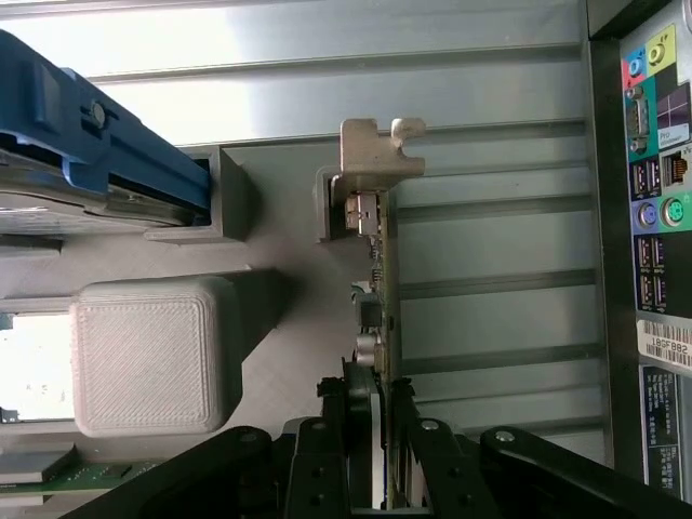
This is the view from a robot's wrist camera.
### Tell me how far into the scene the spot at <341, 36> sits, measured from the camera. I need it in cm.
About 21.9 centimetres

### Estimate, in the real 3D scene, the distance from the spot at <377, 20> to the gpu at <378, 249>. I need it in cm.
About 14.5 centimetres

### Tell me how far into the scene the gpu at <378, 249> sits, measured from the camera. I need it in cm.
About 14.1 centimetres

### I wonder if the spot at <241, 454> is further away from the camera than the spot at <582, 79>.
No

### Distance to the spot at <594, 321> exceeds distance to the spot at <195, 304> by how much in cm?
About 14.5 centimetres

